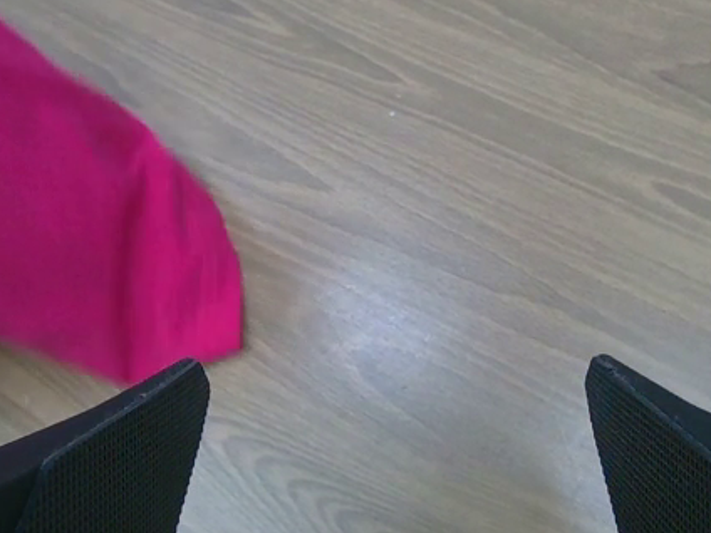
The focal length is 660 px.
The picture puts pixel x=114, y=14 at a depth of 43.0 centimetres.
The picture puts pixel x=559, y=39 at a depth of 34.7 centimetres.
Seen from the camera, pixel x=257, y=139 lies at a depth of 37.4 centimetres.
Out of pixel x=200, y=428 and pixel x=565, y=488, closest to the camera is pixel x=200, y=428.
